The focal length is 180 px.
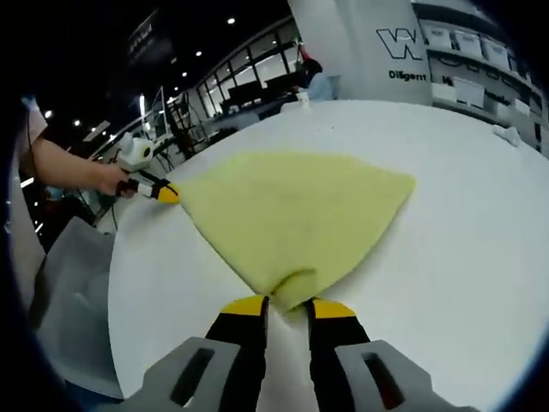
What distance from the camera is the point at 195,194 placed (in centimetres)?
31.9

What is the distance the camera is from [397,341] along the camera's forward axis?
80 mm

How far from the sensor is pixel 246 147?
0.488m

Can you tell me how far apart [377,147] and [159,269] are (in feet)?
1.316

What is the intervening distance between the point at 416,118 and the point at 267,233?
56.3 centimetres

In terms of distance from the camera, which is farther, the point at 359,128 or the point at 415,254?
the point at 359,128

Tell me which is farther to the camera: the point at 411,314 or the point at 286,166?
the point at 286,166

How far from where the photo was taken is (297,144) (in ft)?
1.257

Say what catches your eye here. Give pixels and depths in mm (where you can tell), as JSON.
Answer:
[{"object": "garment", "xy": [296, 214], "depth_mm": 190}, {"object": "white pillar", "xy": [369, 51]}]

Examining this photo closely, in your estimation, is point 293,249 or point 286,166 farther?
point 286,166

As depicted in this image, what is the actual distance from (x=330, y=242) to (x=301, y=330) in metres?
0.075

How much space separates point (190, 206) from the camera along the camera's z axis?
292 mm

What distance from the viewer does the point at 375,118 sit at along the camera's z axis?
1.441 ft

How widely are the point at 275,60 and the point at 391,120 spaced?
4.059 metres

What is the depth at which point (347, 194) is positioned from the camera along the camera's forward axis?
0.191 m

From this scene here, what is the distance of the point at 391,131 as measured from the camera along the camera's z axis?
1.091ft

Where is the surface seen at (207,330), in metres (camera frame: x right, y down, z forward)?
(-0.066, 0.098, 0.122)

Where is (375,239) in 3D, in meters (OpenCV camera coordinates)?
(0.077, 0.020, 0.140)
